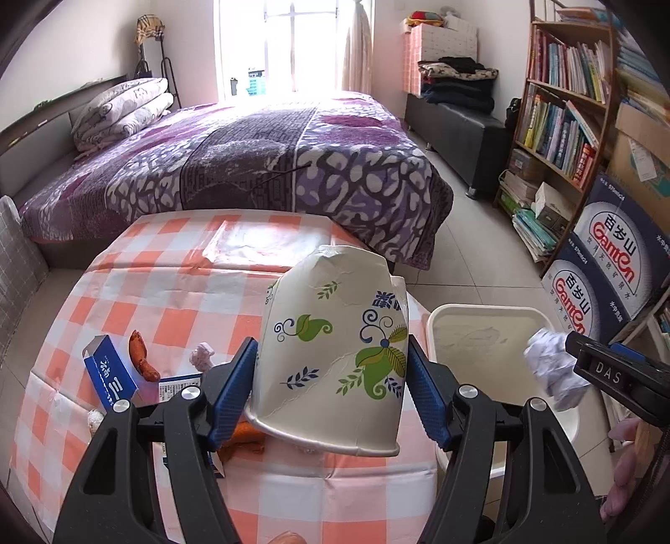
If the white bin at <482, 342> were pushed to the left in the image, would it end up nearer the photo's centre? Format: JSON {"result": "yes"}
Pushing the white bin at <482, 342> from its right side in the image, would it travel toward the edge or the middle of the photo? Format: JSON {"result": "the middle"}
